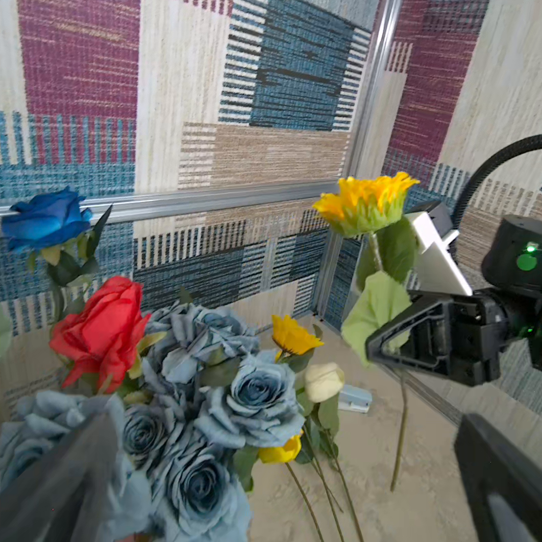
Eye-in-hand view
[request] How much lateral travel brings the tool tip in line with the yellow tulip at (272, 454) in centimetres?
[reply] left: 1.9 cm
[request] Side offset from my fingertips to the white tulip at (323, 376)?
A. right: 3.0 cm
B. left: 3.0 cm
[reply] A.
[request] After going 12 cm forward, am I still short of the white tulip at (323, 376)?
A. Yes
B. No
[reply] A.
